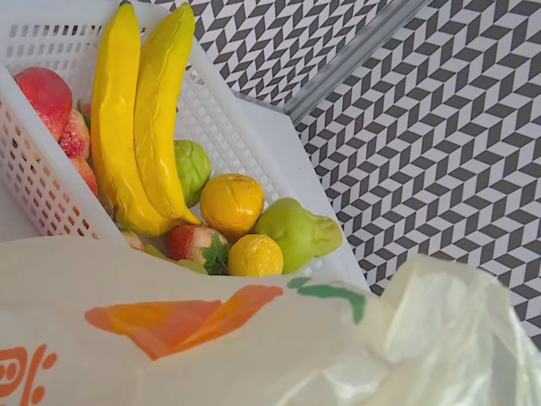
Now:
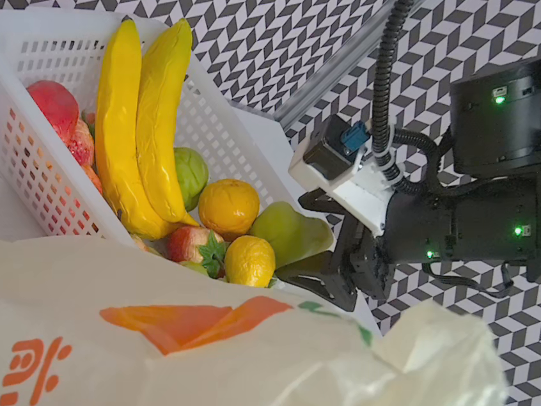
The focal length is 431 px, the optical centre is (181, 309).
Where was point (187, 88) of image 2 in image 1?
[189, 78]
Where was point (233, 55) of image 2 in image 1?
[241, 44]
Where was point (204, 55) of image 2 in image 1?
[210, 45]
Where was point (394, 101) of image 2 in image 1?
[409, 94]
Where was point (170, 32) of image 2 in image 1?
[171, 18]
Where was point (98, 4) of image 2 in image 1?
out of view
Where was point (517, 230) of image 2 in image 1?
moved
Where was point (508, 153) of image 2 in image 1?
moved
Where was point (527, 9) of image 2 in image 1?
out of view
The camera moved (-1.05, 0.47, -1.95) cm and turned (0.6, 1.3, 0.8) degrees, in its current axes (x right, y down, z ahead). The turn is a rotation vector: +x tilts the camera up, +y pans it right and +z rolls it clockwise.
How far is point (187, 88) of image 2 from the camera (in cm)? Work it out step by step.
Same point in image 1: (189, 78)
Lens distortion: small, but non-square pixels can throw off triangulation
Estimated depth ≈ 48.7 cm
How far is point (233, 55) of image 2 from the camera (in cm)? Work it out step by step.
Same point in image 1: (241, 44)
Lens distortion: small, but non-square pixels can throw off triangulation
Estimated depth ≈ 68.1 cm
